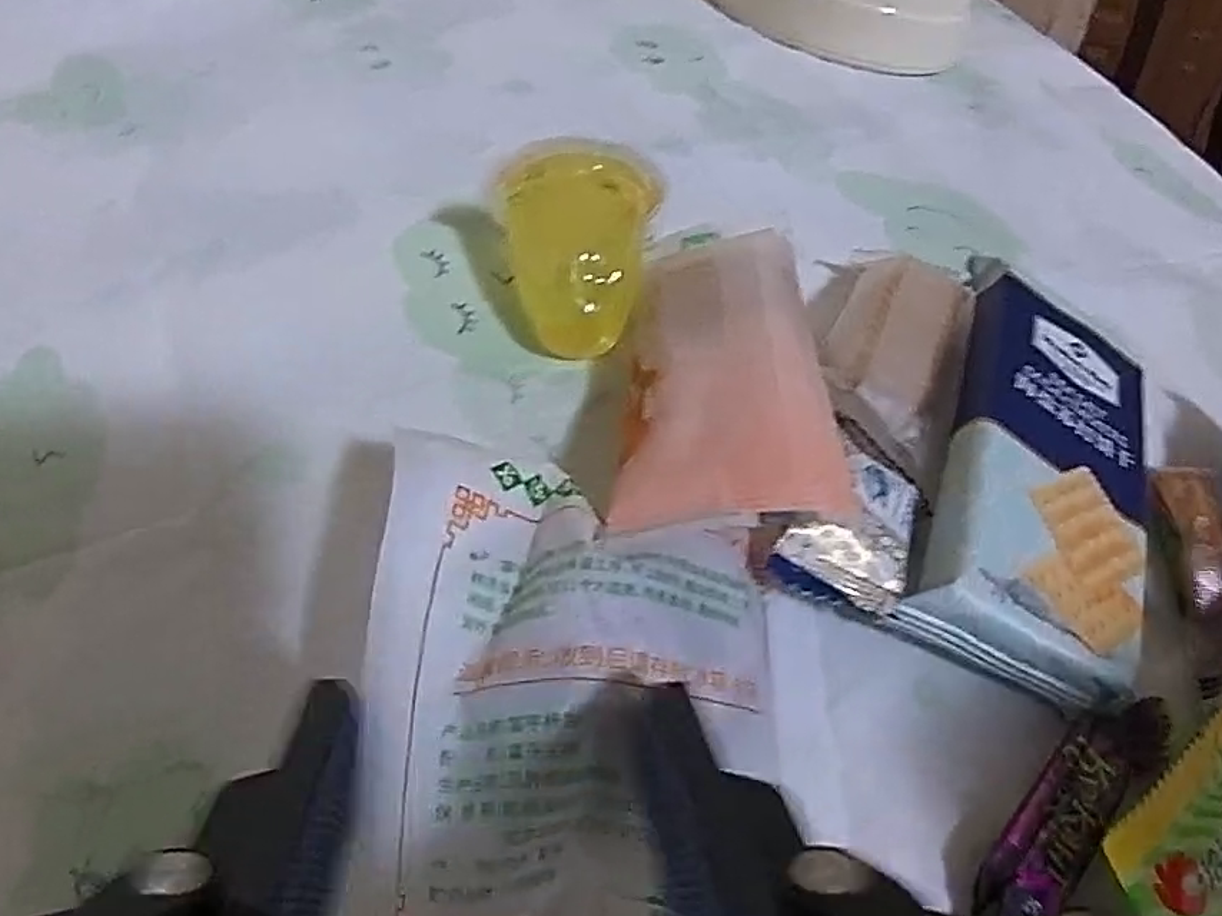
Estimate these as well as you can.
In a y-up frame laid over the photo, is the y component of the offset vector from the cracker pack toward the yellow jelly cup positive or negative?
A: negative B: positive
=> B
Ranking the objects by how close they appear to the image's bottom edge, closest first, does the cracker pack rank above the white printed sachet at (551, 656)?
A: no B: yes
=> A
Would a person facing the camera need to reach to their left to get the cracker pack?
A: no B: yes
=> B
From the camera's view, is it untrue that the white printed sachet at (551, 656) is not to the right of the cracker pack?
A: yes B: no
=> B
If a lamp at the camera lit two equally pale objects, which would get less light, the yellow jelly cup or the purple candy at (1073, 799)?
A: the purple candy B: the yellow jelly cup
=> B
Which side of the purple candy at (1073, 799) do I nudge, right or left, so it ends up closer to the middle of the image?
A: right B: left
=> A
